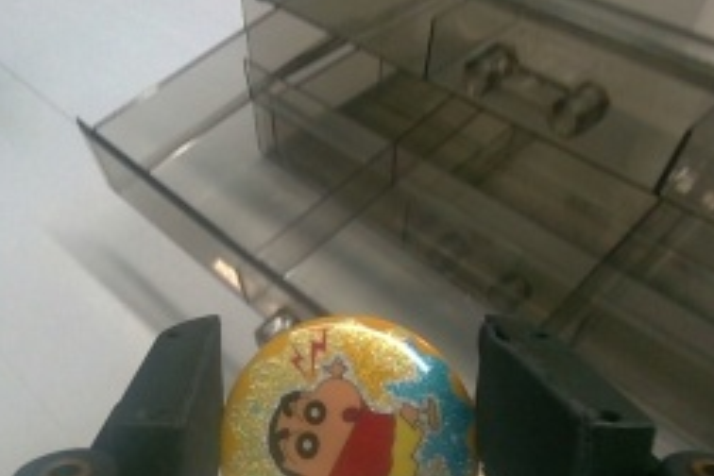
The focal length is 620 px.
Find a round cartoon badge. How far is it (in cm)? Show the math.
Position in the image: (349, 451)
Edges: (222, 449), (474, 449)
Size in pixels = 474 - 222 = 252 px
Real size: about 3.6 cm
Depth = focal length * real size / size in pixels = 620 * 3.6 / 252 = 8.9 cm
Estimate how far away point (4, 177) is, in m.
0.28
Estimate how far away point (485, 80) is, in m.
0.16
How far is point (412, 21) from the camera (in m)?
0.17
